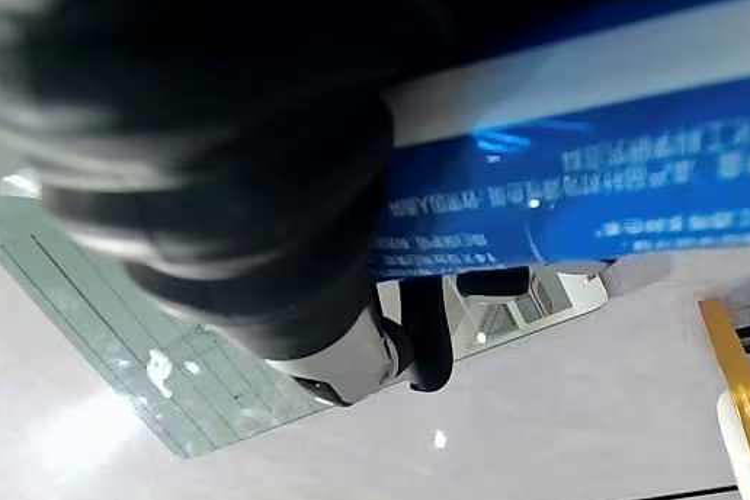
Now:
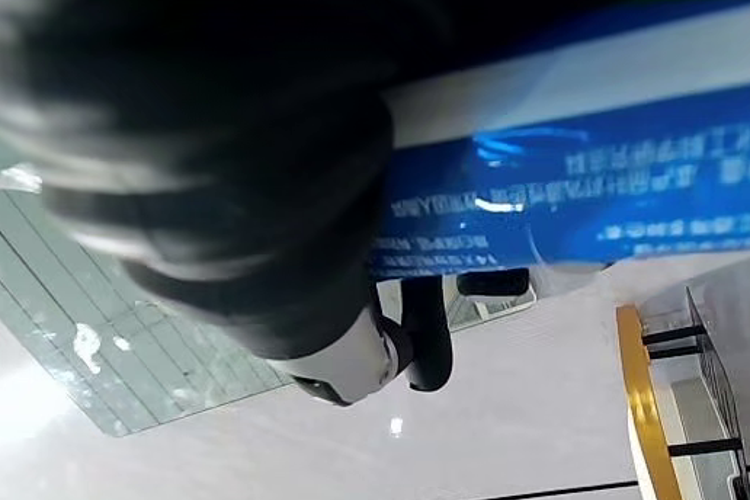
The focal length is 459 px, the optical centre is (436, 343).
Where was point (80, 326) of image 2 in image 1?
[153, 353]
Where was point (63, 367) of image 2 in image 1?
[136, 393]
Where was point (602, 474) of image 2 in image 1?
[684, 481]
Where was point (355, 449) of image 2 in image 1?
[419, 463]
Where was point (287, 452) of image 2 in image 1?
[350, 468]
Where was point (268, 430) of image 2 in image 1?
[332, 446]
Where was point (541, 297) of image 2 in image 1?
[613, 295]
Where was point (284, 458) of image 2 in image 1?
[348, 474]
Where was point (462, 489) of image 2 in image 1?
out of view
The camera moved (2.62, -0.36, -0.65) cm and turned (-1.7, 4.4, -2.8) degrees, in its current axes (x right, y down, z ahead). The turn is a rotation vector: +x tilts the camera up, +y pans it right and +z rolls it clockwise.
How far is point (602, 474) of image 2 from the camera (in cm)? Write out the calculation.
Same point in image 1: (684, 481)
Lens distortion: small
Corrected for the turn = (684, 481) rotated by (1.7, -4.4, 2.8) degrees = (632, 472)
Parallax in x = 632 - 602 = 30 px
Pixels from centre = 632 - 436 = 196 px
Depth = (focal length × move right - pixels from centre × move ahead) / parallax = (459 × 2.62 - 196 × (-0.65)) / 30 = (1202.58 - (-127.4)) / 30 = 1329.98 / 30 = 44.3 cm
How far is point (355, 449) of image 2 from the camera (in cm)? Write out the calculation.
Same point in image 1: (419, 463)
Lens distortion: small
Corrected for the turn = (419, 463) rotated by (1.7, -4.4, 2.8) degrees = (378, 447)
Parallax in x = 378 - 355 = 23 px
Pixels from centre = 378 - 436 = -58 px
Depth = (focal length × move right - pixels from centre × move ahead) / parallax = (459 × 2.62 - (-58) × (-0.65)) / 23 = (1202.58 - 37.7) / 23 = 1164.88 / 23 = 50.6 cm
